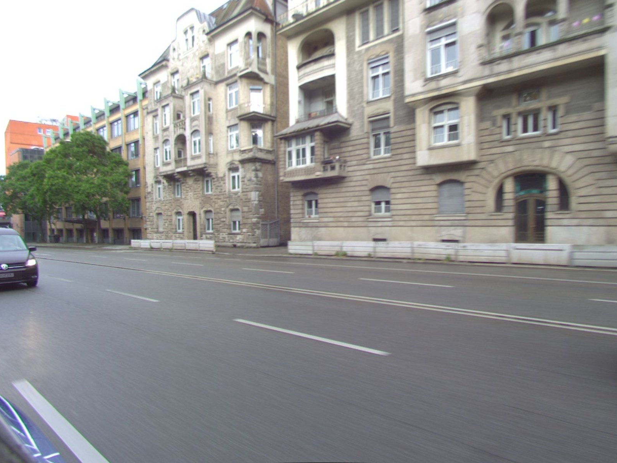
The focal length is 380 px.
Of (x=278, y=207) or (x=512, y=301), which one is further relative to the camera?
(x=278, y=207)

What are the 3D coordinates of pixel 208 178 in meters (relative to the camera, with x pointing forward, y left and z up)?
(35.03, 8.91, 4.67)

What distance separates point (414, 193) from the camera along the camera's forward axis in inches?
807

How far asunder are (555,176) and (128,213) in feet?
161

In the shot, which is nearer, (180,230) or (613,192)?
(613,192)

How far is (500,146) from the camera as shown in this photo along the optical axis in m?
17.4

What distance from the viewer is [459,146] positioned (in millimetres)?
18073

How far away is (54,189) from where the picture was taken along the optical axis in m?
45.5

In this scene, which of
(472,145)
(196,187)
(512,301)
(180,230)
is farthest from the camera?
(180,230)

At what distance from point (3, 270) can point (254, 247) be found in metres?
19.0

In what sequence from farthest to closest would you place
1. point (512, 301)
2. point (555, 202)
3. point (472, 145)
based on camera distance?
point (472, 145) > point (555, 202) > point (512, 301)

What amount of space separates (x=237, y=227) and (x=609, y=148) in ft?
82.3

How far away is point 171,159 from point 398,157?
2404 centimetres

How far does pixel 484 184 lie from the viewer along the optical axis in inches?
704

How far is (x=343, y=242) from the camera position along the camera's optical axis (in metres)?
20.6

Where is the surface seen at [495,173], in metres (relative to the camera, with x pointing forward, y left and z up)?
(17.54, -8.70, 2.63)

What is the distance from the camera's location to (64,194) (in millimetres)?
46323

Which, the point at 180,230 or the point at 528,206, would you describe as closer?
the point at 528,206

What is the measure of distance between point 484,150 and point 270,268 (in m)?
11.4

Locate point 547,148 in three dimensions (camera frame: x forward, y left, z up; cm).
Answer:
(1602, -1026, 346)

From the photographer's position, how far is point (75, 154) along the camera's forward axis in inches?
1937

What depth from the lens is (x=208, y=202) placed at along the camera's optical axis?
34332 mm

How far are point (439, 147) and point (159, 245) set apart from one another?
1036 inches
